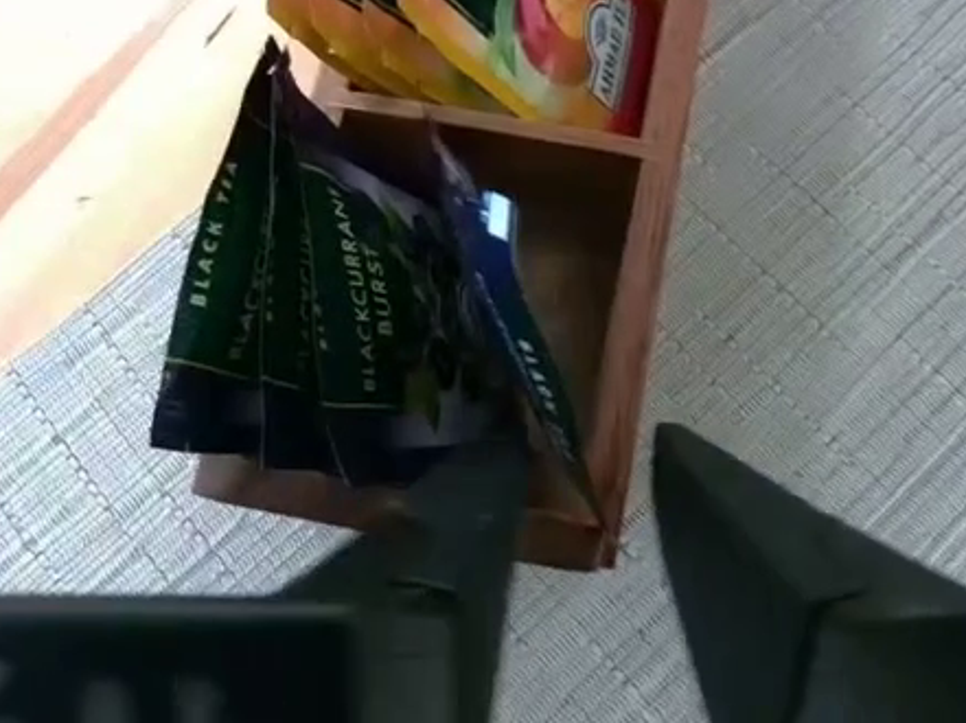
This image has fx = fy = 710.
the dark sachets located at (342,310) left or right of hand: Left
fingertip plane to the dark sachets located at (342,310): 15 mm
